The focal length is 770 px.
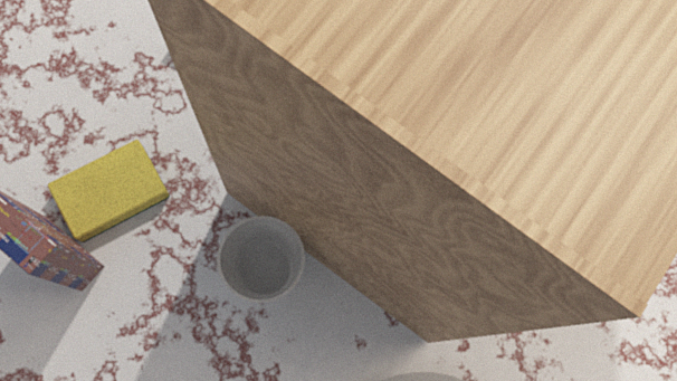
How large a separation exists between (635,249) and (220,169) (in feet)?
1.679

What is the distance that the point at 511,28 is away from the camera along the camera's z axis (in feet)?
1.200

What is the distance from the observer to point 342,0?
0.364m

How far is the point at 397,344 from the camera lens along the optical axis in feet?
2.922

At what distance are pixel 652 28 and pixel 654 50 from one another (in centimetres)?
1.2

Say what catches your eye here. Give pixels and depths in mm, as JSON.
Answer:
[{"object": "box", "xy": [29, 238], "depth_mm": 716}, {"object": "sponge", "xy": [107, 191], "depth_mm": 878}, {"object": "cup", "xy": [260, 259], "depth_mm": 899}]

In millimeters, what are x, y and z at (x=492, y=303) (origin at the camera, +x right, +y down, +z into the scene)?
(101, 74, 505)

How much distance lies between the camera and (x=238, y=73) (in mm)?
430

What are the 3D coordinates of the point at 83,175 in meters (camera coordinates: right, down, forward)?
(-0.286, -0.017, 0.880)

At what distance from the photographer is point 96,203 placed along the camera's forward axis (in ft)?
2.869

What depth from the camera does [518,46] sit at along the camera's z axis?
36.4 cm

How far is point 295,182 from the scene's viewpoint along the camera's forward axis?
0.591 metres

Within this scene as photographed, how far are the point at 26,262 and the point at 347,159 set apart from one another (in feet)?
1.335

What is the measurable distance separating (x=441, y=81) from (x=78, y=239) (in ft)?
2.052

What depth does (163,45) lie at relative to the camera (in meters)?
0.952
